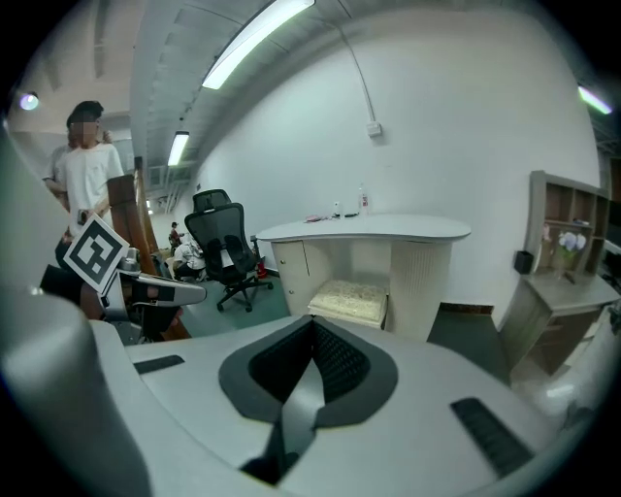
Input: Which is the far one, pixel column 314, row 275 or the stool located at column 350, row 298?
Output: pixel column 314, row 275
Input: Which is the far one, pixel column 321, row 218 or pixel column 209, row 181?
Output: pixel column 209, row 181
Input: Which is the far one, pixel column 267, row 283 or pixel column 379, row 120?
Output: pixel column 267, row 283
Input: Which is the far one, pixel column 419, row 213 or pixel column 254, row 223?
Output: pixel column 254, row 223
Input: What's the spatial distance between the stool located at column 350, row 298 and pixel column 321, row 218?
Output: 24.6 inches
